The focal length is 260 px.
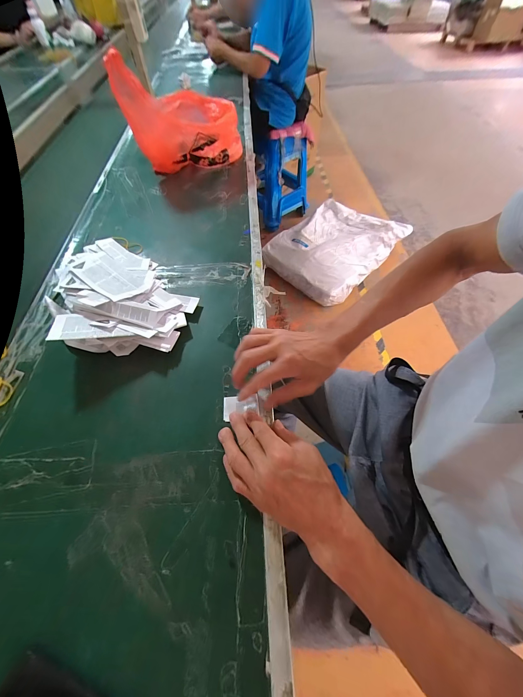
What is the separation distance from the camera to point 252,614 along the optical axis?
0.256 metres

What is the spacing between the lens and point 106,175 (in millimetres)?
690

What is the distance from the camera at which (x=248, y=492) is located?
11.33 inches

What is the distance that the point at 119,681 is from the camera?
229mm

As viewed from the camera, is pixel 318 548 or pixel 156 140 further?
pixel 156 140

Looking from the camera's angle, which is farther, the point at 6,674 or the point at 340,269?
the point at 340,269

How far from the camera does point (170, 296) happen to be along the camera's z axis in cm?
45.9

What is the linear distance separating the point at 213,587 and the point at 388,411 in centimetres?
35.0

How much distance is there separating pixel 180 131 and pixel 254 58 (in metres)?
0.946

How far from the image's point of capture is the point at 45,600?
25.8 cm

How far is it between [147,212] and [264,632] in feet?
2.441

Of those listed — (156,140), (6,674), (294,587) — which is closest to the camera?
(6,674)

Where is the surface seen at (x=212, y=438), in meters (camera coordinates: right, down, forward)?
(-0.065, 0.120, 0.344)

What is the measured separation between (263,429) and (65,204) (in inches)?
72.19

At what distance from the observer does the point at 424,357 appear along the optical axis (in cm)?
118.0

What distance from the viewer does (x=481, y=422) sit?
9.61 inches

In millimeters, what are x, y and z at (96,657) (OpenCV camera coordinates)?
(-151, 283, 235)

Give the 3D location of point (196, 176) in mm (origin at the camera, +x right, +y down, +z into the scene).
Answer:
(-172, -456, 684)

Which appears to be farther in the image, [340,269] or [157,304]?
[340,269]

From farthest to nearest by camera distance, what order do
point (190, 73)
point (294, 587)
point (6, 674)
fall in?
point (190, 73)
point (294, 587)
point (6, 674)

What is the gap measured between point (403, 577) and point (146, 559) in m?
0.258

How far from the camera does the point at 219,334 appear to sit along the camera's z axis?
1.397 ft

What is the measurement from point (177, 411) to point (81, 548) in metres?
0.174
